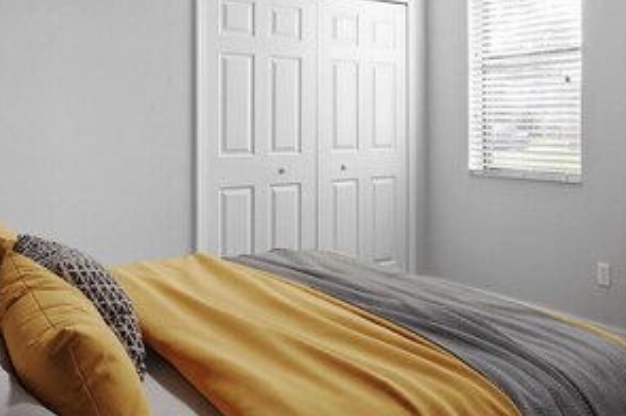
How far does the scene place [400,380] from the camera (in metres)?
1.54

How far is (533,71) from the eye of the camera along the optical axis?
4077 millimetres

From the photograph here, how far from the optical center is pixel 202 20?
4.02 metres

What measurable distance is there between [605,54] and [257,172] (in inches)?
86.5

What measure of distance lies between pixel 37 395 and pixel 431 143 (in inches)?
156

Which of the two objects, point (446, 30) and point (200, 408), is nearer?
point (200, 408)

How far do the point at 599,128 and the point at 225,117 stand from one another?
7.20ft

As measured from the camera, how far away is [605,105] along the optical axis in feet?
11.8

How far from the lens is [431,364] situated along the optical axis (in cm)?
165

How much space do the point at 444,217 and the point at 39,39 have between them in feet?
9.19

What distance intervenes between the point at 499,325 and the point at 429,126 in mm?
3194

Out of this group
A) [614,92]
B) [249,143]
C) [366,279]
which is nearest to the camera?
[366,279]

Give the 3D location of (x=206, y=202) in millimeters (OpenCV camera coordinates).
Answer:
(-601, -47, 4187)

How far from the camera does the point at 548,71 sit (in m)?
3.98

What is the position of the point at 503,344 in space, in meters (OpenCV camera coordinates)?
(0.50, 0.35, 1.77)

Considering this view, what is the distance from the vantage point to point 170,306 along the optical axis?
212cm

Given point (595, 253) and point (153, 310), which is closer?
point (153, 310)

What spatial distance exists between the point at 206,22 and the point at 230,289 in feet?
7.25

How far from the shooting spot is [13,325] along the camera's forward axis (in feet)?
4.69

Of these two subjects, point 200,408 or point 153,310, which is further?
point 153,310

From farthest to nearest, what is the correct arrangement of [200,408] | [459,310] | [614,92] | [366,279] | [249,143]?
[249,143] → [614,92] → [366,279] → [459,310] → [200,408]

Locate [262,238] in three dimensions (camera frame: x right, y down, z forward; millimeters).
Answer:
(-296, 177, 4423)

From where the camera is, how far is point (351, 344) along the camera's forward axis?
1.81m
